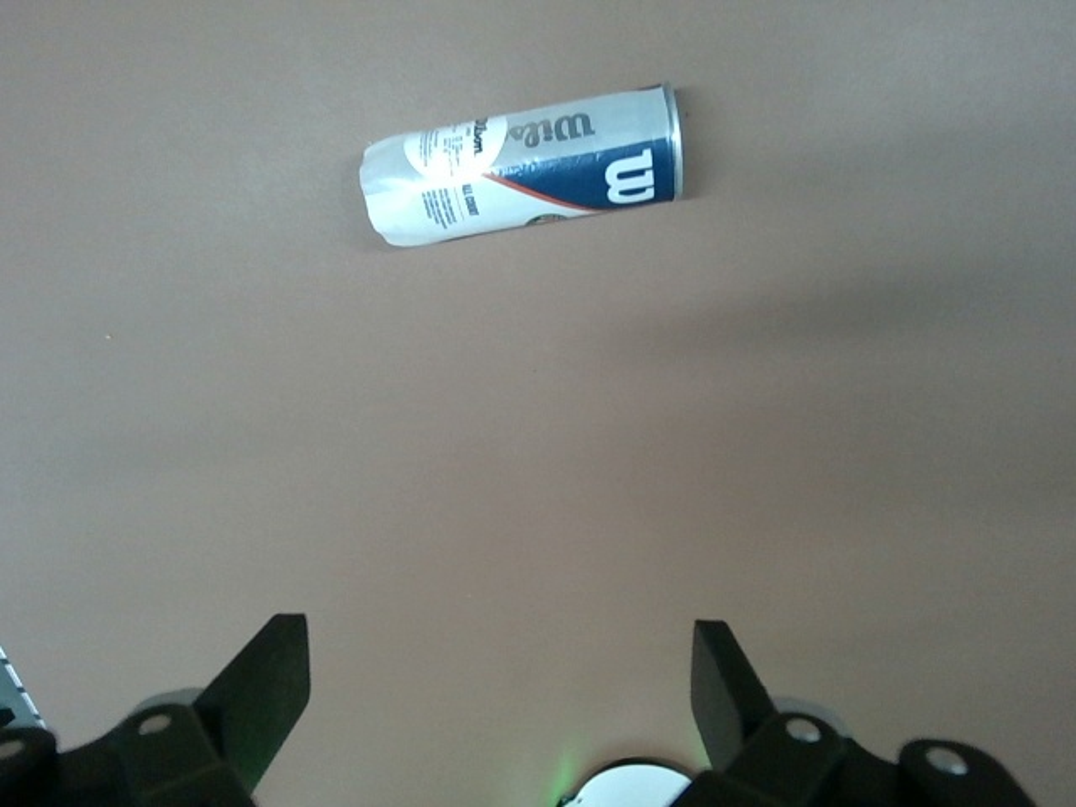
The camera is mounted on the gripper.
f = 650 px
Query: gripper aperture needed for the can? (in inches) Just the number.
Result: 2.8
